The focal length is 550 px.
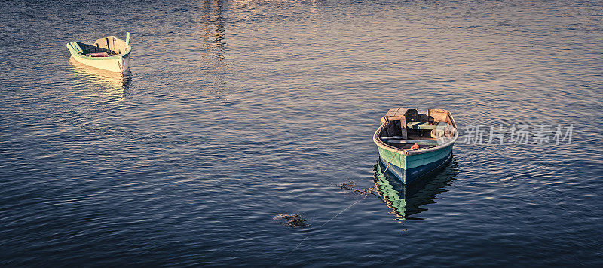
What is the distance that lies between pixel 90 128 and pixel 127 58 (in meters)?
20.9

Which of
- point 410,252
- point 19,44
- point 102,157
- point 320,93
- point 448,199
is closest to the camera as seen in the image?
point 410,252

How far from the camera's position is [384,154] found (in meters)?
28.4

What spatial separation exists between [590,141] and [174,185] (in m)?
24.8

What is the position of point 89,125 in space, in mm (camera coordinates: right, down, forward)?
(-14523, -568, 37594)

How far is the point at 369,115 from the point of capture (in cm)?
4072

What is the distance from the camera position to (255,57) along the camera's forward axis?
60875mm

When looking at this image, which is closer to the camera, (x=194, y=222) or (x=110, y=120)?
(x=194, y=222)

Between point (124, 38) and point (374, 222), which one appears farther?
point (124, 38)

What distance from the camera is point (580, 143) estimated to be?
1304 inches

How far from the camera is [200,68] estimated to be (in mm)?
56719

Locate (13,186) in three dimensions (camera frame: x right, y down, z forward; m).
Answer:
(-14.37, 2.64, 27.45)

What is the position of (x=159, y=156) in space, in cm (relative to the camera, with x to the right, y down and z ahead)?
(-822, 131, 3177)

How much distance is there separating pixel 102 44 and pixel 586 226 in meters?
52.1

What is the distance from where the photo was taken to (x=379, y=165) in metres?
30.3

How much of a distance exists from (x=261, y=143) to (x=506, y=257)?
17706mm

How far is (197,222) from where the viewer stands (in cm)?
2369

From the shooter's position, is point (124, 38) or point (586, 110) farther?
point (124, 38)

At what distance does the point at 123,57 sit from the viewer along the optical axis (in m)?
54.7

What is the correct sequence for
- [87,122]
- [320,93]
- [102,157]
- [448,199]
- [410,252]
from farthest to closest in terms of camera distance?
[320,93], [87,122], [102,157], [448,199], [410,252]

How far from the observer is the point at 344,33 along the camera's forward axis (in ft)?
252

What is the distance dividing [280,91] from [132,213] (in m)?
24.6

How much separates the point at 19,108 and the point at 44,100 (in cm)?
261
